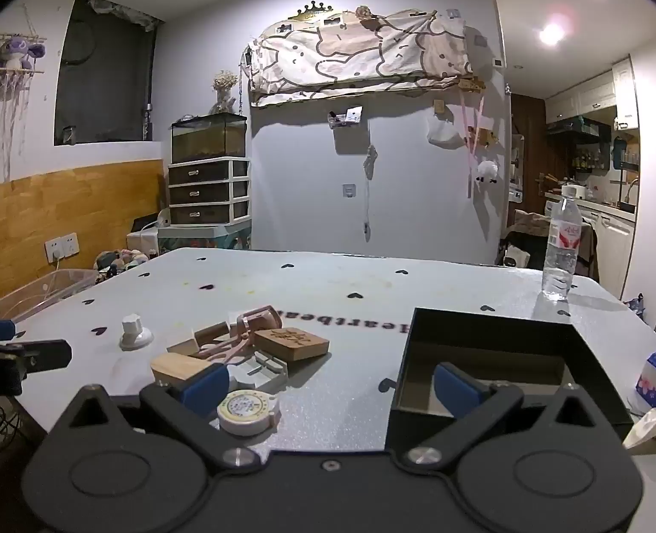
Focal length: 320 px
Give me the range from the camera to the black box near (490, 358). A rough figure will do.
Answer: 32 cm from the camera.
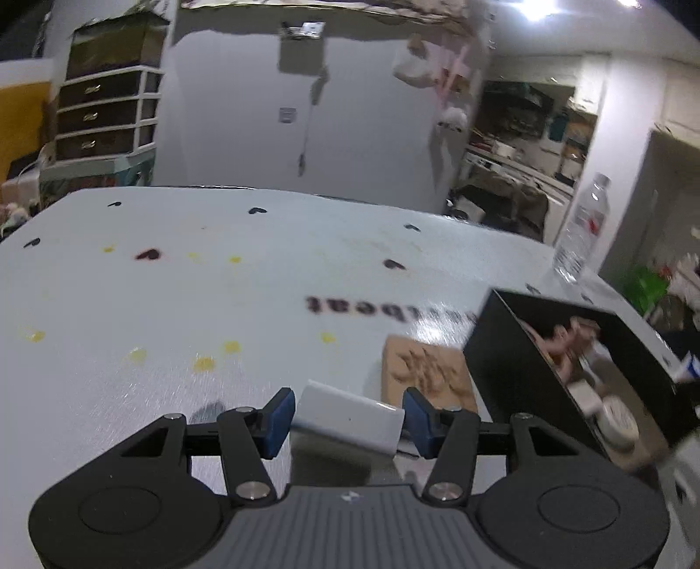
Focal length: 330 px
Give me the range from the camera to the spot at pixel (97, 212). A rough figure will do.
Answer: 37 cm from the camera.
